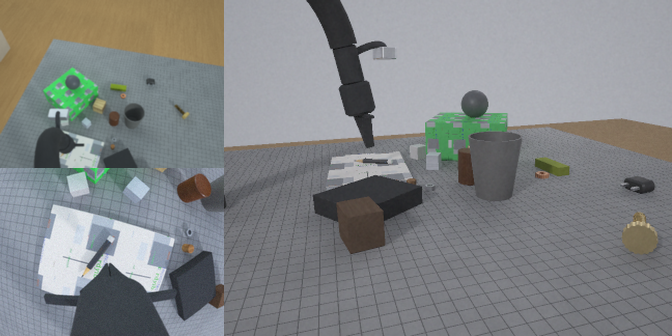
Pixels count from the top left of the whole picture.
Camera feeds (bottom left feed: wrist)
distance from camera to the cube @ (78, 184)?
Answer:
Somewhere near 0.179m.
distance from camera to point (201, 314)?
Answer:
Somewhere near 0.293m.
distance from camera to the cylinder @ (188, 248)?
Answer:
Somewhere near 0.227m.
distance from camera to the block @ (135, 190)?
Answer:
Somewhere near 0.190m.
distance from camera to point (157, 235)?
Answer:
Somewhere near 0.226m.
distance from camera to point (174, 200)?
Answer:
Somewhere near 0.233m.
